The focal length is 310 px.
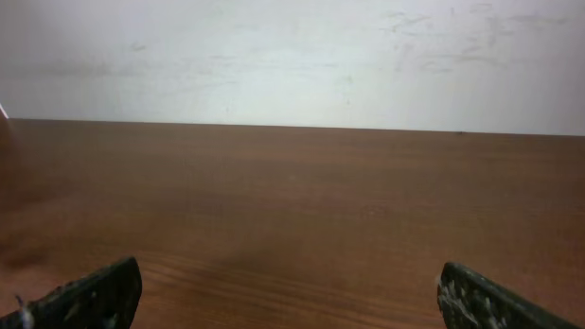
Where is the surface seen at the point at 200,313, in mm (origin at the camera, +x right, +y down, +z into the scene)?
(-84, 136, 280)

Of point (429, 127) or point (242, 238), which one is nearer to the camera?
point (242, 238)

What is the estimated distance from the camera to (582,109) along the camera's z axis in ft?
1.648

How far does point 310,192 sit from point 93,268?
10.85 inches

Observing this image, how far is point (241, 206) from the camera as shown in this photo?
16.47 inches

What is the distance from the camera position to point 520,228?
1.124 ft

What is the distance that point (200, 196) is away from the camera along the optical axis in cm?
45.0

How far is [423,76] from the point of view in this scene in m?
0.540

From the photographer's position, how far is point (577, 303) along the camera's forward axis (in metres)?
0.260

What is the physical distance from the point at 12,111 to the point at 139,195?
711mm

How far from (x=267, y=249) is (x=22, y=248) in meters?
0.307

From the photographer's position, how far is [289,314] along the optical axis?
27.2 centimetres

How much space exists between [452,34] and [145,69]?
61.8 centimetres

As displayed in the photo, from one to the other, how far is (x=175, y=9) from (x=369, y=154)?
1.528ft

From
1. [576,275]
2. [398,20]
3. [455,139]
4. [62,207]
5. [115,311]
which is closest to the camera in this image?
[115,311]

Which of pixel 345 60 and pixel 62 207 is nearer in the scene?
pixel 62 207

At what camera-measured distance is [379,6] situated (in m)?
0.504

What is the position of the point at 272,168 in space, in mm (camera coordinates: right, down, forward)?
(-33, 7, 504)

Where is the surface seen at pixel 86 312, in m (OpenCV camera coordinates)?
(-0.048, 0.034, 0.071)

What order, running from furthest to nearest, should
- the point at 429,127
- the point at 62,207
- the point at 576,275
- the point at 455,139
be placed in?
the point at 429,127 > the point at 455,139 > the point at 62,207 > the point at 576,275

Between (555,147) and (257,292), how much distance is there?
0.524 metres

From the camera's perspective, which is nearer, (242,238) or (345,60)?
(242,238)

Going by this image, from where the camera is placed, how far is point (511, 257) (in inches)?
12.11
